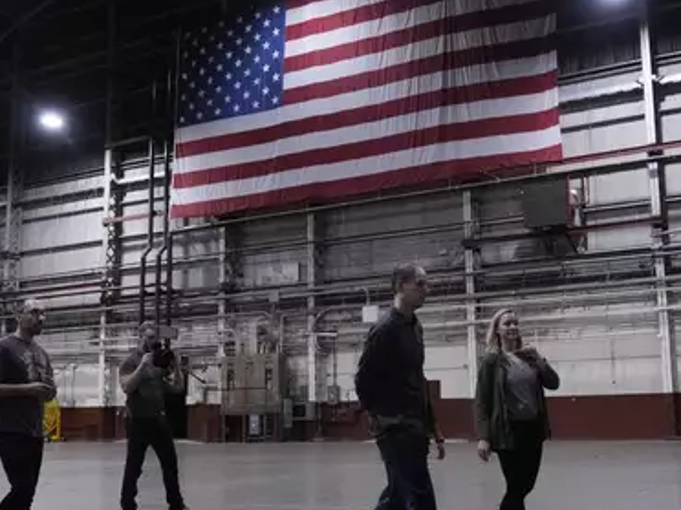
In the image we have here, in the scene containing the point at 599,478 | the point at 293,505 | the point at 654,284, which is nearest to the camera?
the point at 293,505

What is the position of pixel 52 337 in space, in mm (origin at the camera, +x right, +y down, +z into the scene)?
(-9568, 2734, 28893)

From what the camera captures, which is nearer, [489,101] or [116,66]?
[489,101]

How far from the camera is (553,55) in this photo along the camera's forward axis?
2120 centimetres

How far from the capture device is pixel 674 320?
21.0 meters

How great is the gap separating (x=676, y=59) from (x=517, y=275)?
6.39 metres

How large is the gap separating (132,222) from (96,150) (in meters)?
3.18

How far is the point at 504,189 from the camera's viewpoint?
23.0 metres

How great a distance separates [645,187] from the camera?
21.8m

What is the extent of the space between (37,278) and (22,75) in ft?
23.1

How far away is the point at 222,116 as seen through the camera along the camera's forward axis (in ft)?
81.6

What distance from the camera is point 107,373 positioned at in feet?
89.9

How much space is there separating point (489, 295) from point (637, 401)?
4.16 m

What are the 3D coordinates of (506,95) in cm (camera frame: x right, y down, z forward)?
(388, -374, 2148)

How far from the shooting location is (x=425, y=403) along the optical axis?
5.45m

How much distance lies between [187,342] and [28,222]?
8.50 meters

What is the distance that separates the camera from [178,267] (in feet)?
88.8

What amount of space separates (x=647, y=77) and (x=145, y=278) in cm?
1505

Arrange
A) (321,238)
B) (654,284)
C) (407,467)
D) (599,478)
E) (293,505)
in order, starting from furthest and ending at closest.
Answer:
(321,238), (654,284), (599,478), (293,505), (407,467)

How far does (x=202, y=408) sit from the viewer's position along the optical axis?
25783mm

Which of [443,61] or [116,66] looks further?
[116,66]

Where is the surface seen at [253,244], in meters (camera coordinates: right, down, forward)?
(-2.57, -0.32, 26.17)

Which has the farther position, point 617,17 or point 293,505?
point 617,17
